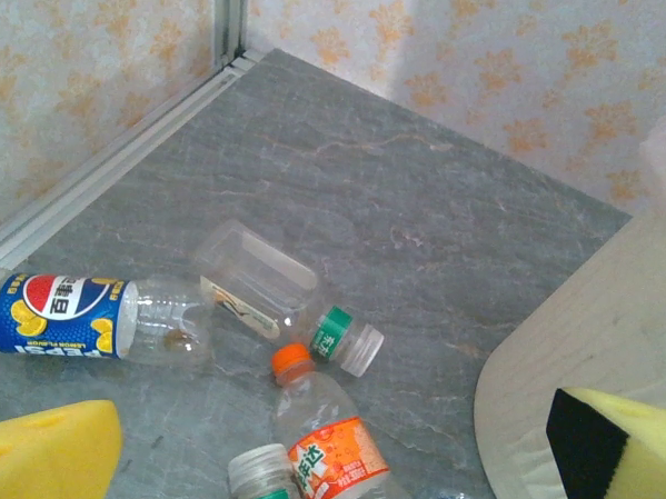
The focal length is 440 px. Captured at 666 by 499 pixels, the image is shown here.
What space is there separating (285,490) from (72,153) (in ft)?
1.361

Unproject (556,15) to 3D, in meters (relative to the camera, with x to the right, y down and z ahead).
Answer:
(0.237, -0.249, 0.463)

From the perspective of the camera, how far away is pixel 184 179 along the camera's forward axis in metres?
0.450

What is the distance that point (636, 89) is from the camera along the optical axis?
480 mm

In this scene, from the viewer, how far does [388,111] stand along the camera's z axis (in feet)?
1.952

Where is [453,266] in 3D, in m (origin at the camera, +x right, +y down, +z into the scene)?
(0.126, 0.018, 0.461)

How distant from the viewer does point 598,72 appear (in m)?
0.484

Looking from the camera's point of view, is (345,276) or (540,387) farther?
(345,276)

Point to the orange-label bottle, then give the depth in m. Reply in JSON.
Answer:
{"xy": [330, 443], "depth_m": 0.282}

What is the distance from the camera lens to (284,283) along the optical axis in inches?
13.56

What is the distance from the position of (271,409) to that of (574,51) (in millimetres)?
485

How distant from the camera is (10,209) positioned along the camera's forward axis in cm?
42.8

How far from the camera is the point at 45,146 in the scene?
0.433 metres

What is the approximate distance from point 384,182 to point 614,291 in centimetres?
31.3

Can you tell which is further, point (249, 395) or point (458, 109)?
point (458, 109)

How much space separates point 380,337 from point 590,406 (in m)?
0.269

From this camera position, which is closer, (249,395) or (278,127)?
(249,395)

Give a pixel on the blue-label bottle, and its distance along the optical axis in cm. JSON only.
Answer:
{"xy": [60, 316], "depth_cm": 28.7}

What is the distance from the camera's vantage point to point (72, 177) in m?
0.464
